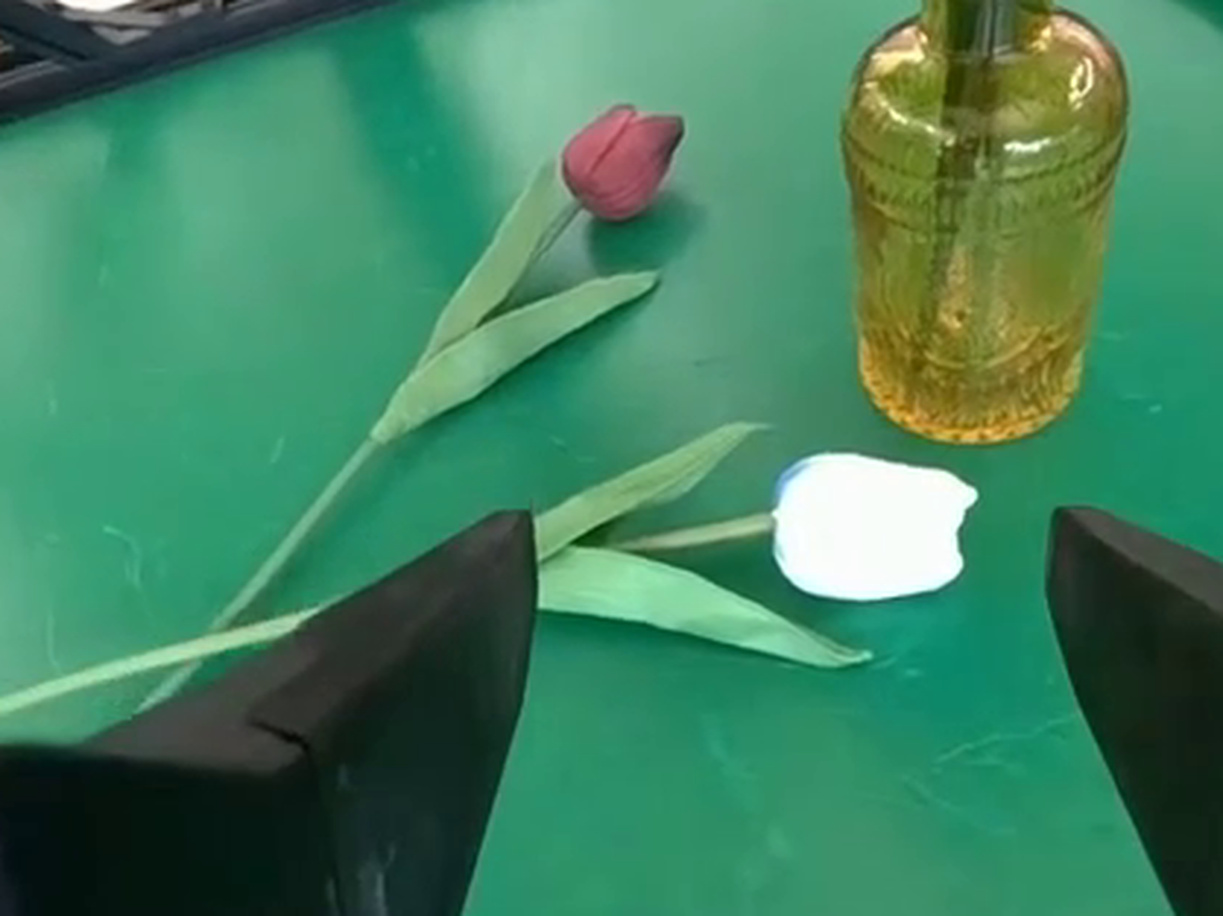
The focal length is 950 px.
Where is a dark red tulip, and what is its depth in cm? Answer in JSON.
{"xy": [621, 159], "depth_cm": 33.4}
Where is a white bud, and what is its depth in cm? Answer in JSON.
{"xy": [876, 522], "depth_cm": 22.5}
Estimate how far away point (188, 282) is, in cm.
37.8
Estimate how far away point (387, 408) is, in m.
0.29
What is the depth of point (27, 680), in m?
0.26
